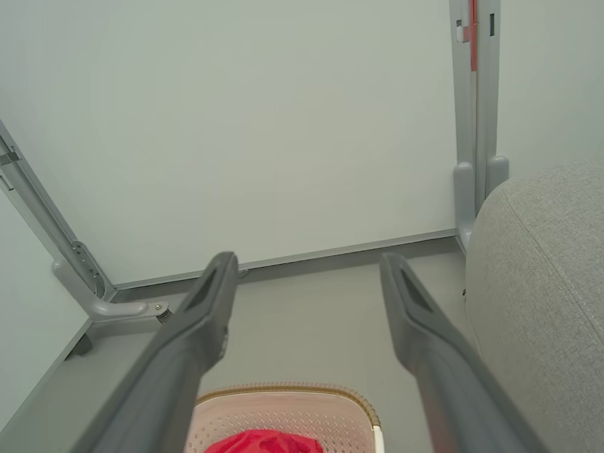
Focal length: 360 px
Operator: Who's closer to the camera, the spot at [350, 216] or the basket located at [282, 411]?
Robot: The basket located at [282, 411] is nearer the lens.
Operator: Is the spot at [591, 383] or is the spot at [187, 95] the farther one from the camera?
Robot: The spot at [187, 95] sits farther back.
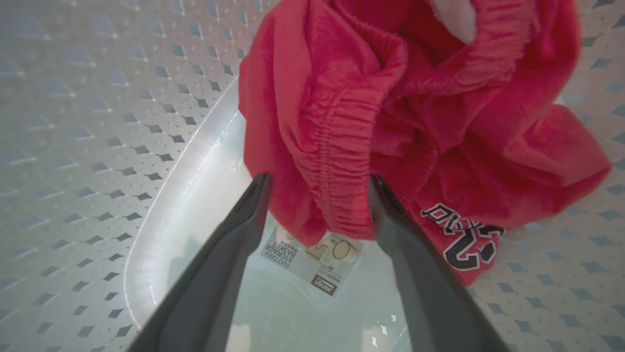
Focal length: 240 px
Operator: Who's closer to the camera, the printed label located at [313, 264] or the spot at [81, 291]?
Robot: The spot at [81, 291] is nearer the lens.
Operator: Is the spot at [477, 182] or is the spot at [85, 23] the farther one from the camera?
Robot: The spot at [477, 182] sits farther back.
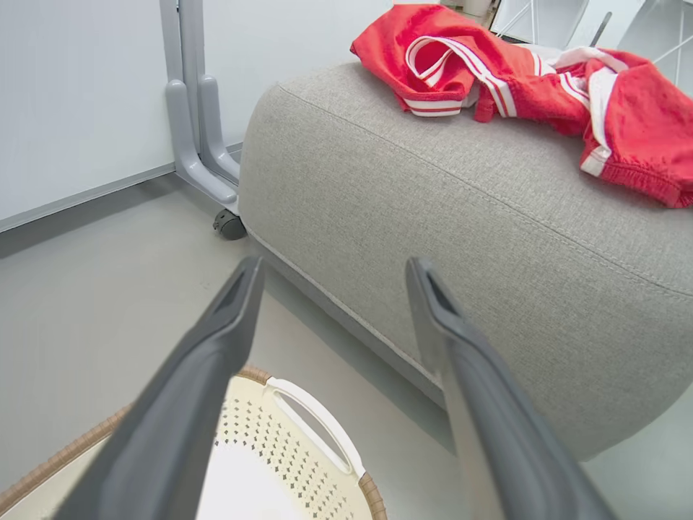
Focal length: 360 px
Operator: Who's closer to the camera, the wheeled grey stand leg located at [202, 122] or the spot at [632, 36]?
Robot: The wheeled grey stand leg located at [202, 122] is nearer the lens.
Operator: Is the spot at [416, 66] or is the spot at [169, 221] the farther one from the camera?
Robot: The spot at [169, 221] sits farther back.
